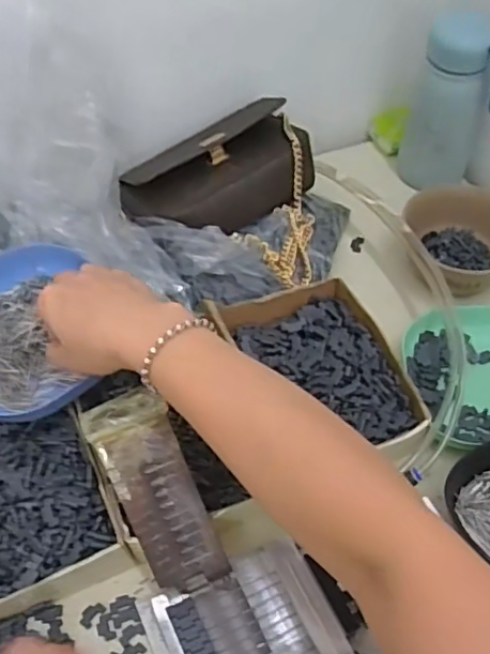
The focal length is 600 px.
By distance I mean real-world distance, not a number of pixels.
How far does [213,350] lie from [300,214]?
269mm

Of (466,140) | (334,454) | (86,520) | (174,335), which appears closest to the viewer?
(334,454)

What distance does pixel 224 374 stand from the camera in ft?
1.10

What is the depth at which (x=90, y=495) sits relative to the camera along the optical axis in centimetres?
41.8

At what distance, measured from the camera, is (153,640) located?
37.3cm

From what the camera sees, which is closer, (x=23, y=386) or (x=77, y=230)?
(x=23, y=386)

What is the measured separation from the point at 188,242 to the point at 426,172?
283mm

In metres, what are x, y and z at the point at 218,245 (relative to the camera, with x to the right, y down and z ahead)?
(-0.019, -0.061, 0.545)

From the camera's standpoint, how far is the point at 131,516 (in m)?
0.39

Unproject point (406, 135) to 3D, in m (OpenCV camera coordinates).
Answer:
(0.171, -0.187, 0.674)

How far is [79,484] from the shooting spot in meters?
0.42

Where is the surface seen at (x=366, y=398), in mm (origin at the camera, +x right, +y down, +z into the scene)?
(97, 58, 468)

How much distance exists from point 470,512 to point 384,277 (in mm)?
260

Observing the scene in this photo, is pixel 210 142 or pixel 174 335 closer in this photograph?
pixel 174 335

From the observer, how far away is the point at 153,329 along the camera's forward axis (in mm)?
368

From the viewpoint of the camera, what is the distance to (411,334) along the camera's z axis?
0.53m

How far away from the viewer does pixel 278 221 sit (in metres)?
0.59

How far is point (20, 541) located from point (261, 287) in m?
0.29

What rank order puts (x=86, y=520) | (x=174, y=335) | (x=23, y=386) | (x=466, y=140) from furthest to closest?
(x=466, y=140) → (x=23, y=386) → (x=86, y=520) → (x=174, y=335)

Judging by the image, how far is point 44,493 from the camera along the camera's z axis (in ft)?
1.38

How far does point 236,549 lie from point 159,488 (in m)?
0.09

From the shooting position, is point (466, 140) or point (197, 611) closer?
point (197, 611)

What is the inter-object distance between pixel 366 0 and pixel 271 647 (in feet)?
1.99
